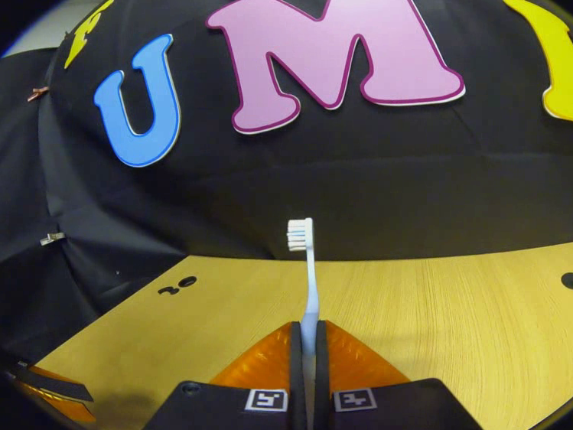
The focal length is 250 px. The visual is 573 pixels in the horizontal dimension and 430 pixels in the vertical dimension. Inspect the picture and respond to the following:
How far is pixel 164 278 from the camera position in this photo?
2.082ft

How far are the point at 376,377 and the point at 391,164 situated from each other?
32.8cm

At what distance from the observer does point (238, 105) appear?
35.6cm

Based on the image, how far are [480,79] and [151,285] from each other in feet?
2.924

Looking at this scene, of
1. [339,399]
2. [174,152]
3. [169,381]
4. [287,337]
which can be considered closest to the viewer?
[339,399]

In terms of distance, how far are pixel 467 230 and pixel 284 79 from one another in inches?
15.97

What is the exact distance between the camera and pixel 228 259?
2.161 ft

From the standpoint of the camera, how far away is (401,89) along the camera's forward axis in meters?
0.267

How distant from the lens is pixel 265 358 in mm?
96

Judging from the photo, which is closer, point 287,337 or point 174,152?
point 287,337

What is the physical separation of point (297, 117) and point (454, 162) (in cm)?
24.7

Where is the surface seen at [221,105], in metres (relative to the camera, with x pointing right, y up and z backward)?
(-0.112, 0.207, -0.364)

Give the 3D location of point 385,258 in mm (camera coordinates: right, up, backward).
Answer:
(190, -97, -440)

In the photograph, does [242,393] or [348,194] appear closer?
[242,393]

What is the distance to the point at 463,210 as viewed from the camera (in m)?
0.324

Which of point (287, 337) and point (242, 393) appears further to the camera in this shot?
point (287, 337)

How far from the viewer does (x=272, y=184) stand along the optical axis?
42.6 centimetres

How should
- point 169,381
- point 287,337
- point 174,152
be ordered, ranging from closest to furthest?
point 287,337 < point 169,381 < point 174,152

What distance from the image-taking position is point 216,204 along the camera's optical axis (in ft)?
1.651

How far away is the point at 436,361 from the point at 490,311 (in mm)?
117

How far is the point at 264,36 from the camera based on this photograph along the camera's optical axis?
0.276 m

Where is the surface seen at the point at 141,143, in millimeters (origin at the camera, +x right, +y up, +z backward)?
(-319, 176, -451)

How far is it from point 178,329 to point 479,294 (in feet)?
1.679
